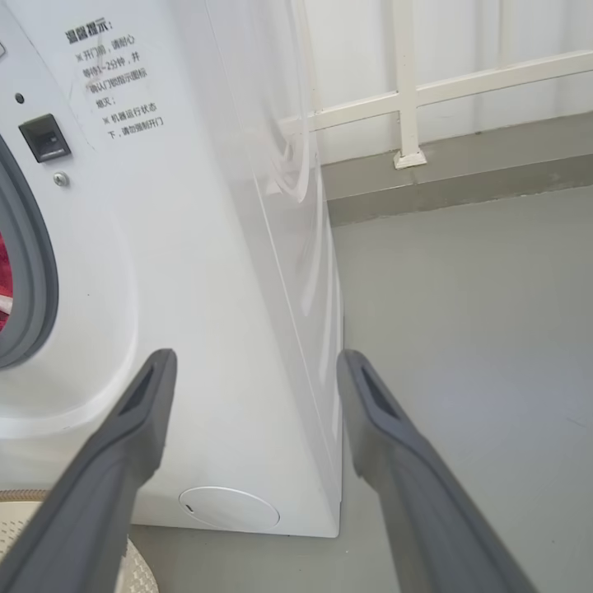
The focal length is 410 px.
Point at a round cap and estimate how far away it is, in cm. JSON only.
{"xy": [230, 507], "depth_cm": 38.7}
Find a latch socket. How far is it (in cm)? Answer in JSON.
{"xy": [44, 137], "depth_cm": 20.2}
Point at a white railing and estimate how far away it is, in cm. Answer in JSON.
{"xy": [404, 91], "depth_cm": 77.5}
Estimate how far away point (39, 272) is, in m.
0.26
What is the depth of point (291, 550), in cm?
41.0
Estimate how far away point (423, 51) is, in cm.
74.9
